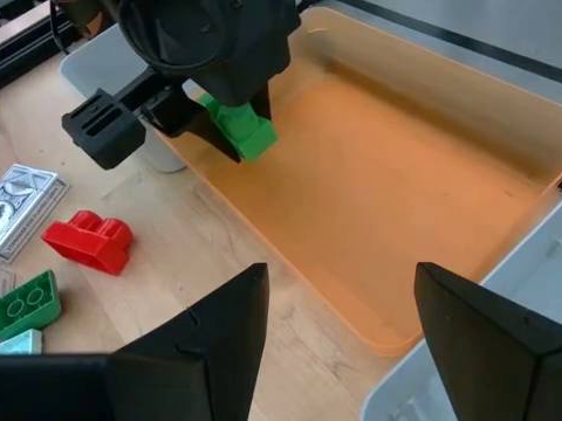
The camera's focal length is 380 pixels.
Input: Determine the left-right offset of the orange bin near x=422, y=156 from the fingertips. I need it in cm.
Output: 8.3 to the right
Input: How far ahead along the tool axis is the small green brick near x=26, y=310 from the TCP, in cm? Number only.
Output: 14.2
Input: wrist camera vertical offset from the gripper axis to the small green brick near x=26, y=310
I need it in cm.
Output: 11.3 down
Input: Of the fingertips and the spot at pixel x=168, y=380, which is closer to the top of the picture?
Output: the fingertips
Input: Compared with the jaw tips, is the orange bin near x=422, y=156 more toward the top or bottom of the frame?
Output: top
